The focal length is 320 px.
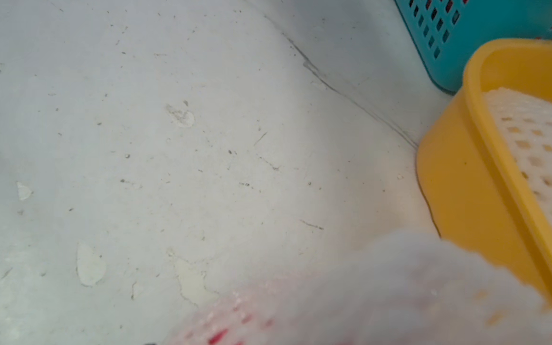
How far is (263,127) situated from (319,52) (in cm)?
8.0

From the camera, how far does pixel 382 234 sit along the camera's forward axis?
0.175 metres

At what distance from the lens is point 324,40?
9.47 inches

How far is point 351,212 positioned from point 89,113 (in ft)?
0.492

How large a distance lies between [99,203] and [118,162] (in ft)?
0.072

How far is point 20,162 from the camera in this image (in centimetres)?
15.2

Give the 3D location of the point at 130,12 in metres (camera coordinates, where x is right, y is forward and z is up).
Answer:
(-0.096, 0.212, 0.098)

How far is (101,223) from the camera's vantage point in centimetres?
14.7

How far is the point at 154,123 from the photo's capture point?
6.96 inches

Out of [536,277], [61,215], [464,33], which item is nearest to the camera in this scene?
[536,277]

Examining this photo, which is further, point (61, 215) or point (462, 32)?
point (462, 32)

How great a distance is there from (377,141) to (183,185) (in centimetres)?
12.2

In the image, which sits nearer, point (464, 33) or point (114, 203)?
point (114, 203)

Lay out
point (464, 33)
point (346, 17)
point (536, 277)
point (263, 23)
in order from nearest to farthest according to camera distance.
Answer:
point (536, 277) → point (464, 33) → point (263, 23) → point (346, 17)

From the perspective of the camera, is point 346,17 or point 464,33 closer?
point 464,33

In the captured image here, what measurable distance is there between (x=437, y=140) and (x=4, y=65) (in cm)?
23.6

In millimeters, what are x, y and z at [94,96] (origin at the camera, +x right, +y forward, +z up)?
(-100, 177, 39)

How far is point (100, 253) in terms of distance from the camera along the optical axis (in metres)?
0.141

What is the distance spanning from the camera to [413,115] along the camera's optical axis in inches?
8.79

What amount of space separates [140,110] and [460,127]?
0.165m

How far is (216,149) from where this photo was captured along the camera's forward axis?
0.177 metres

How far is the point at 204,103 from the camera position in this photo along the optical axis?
0.624 feet

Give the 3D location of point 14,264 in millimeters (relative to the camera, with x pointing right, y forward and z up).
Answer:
(-108, 132, -36)
